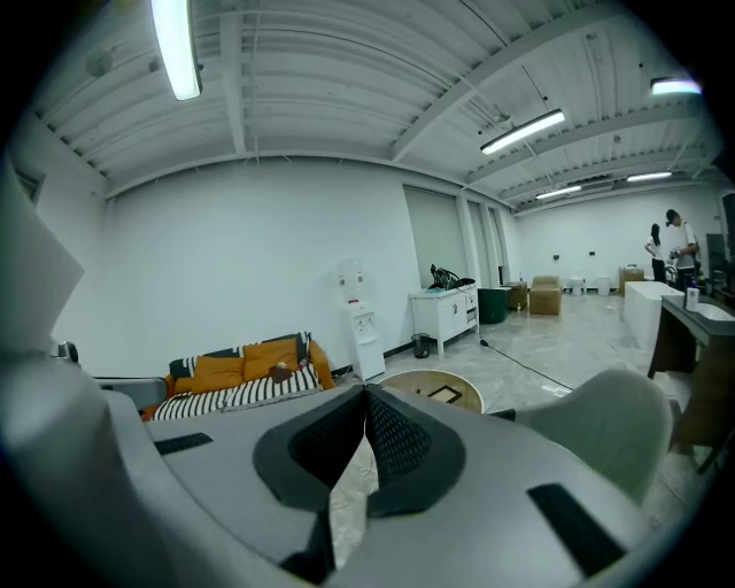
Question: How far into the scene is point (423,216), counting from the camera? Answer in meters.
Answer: 2.845 meters

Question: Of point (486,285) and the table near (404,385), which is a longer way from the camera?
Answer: Point (486,285)

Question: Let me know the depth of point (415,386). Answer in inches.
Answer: 40.4 inches

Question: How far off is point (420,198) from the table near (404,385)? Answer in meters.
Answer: 3.100 meters

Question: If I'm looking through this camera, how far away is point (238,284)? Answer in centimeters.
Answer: 156.4 centimeters

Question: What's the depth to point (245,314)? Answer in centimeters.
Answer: 159.9 centimeters

